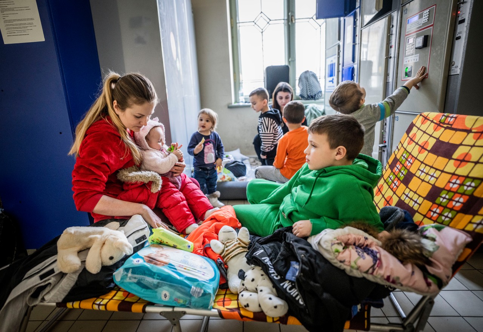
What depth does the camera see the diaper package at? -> Roughly 119 cm from the viewpoint.
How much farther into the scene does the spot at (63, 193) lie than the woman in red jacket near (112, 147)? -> 55 cm, approximately.
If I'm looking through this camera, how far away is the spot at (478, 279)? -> Somewhere near 176 cm.
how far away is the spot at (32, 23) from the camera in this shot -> Maybe 181 cm.
